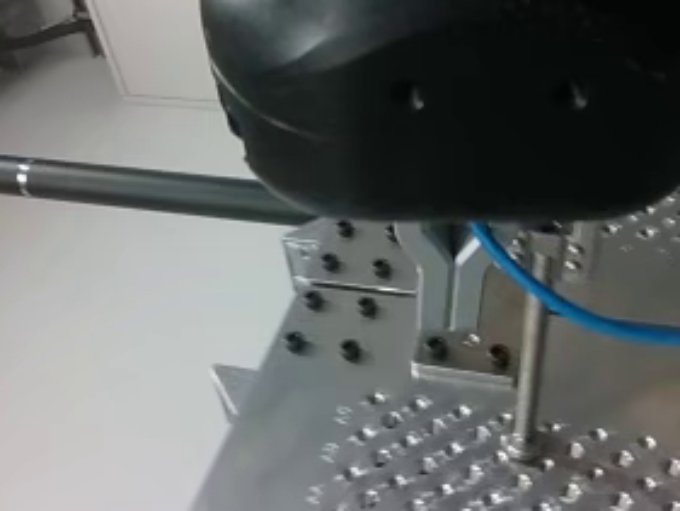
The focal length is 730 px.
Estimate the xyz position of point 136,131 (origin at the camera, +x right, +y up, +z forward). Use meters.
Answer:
(-0.490, 0.298, 1.833)

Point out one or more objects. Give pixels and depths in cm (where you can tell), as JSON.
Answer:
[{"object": "metal bracket", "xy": [453, 311]}, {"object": "thin post", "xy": [531, 347], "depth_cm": 26.9}, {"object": "cable", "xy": [657, 332]}]

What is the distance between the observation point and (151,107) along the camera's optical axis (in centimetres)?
190.7

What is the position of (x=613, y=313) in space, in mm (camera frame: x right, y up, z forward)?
(137, -29, 361)

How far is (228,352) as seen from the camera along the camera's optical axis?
4.294 ft

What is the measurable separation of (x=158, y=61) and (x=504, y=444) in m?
1.69

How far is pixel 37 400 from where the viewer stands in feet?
4.18

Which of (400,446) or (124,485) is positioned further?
(124,485)

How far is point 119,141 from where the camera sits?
5.946 ft

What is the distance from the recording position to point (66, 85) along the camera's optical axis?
6.691ft

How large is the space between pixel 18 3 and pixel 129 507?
5.058 ft

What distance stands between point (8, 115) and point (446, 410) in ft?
6.28

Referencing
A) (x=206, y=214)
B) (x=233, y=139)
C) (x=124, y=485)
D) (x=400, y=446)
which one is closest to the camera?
(x=400, y=446)

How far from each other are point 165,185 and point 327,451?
0.28 metres

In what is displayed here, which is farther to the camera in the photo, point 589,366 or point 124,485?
point 124,485

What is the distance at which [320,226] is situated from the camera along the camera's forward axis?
0.46m

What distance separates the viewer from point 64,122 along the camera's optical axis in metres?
1.91

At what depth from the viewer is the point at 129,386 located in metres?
1.27
